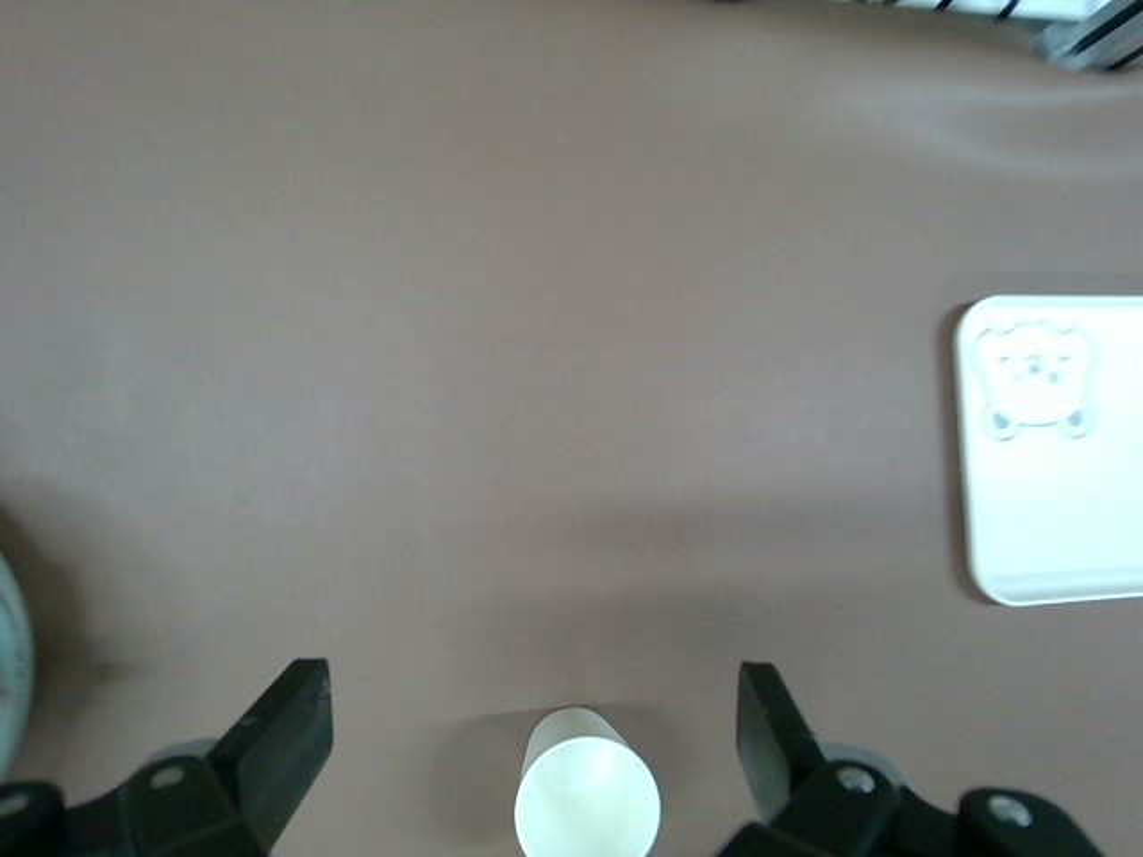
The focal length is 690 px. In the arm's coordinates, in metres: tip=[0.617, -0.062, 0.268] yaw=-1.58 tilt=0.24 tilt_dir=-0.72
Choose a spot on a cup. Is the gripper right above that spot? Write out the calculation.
Cup: pixel (586, 807)
Going straight down, the gripper lands at: (494, 574)
Error right in the picture: about 0.045 m
Error up in the picture: about -0.119 m
Picture right, in the arm's axes = (cos(yaw), sin(yaw)) = (cos(-1.58), sin(-1.58)) = (-0.009, -1.000)
Picture up, in the arm's axes = (-sin(yaw), cos(yaw)) = (1.000, -0.009)
Move = error right * picture right + error up * picture up = 0.045 * (-0.009, -1.000) + (-0.119) * (1.000, -0.009) = (-0.119, -0.044) m
New position = tip + move = (0.617, -0.062) + (-0.119, -0.044) = (0.498, -0.106) m
Length of the move = sqrt((-0.119)^2 + (-0.044)^2) = 0.127 m
Lined up (within 0.02 m)? 0.127 >= 0.02, so no
